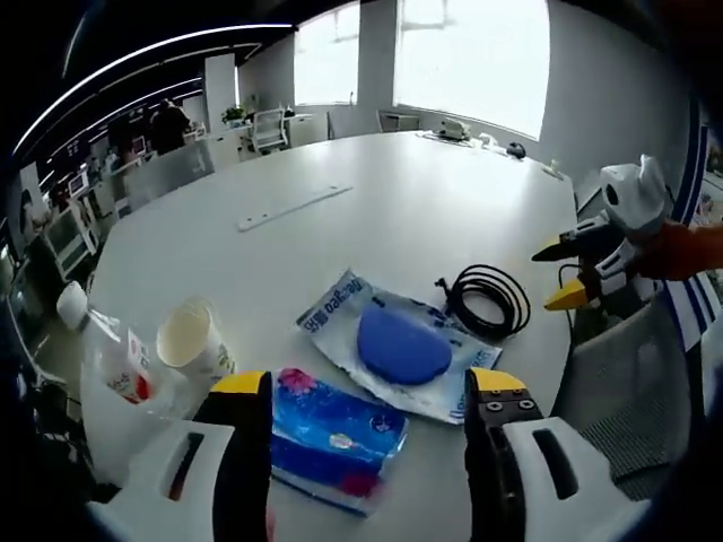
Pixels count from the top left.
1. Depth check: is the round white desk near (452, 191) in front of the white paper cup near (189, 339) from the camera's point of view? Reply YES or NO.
NO
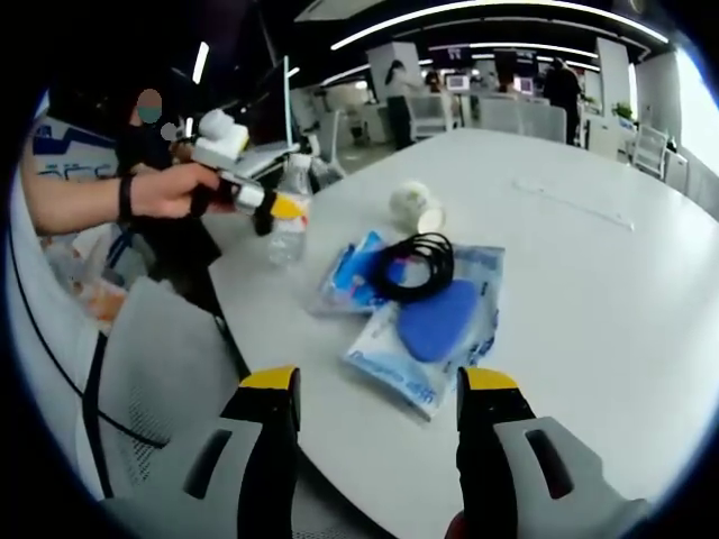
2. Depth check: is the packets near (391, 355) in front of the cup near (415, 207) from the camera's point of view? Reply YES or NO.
YES
